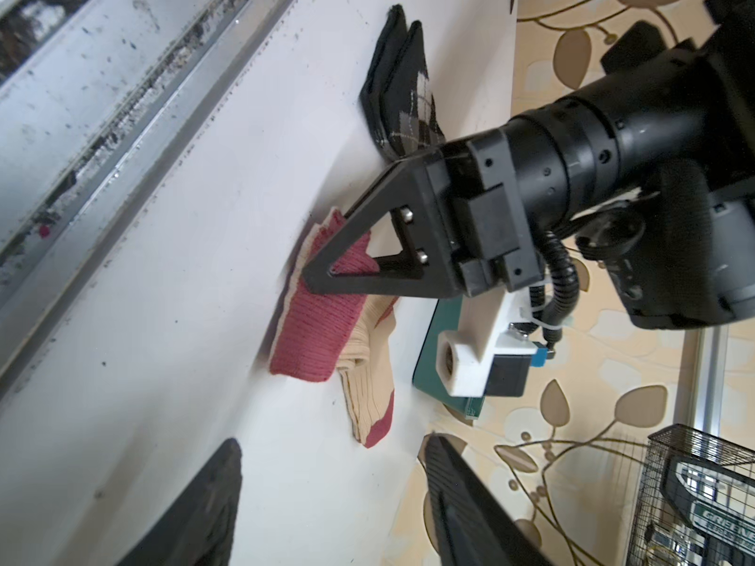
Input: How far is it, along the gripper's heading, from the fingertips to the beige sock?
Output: 178 mm or so.
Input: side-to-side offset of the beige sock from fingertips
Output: For the beige sock: 40 mm to the right.
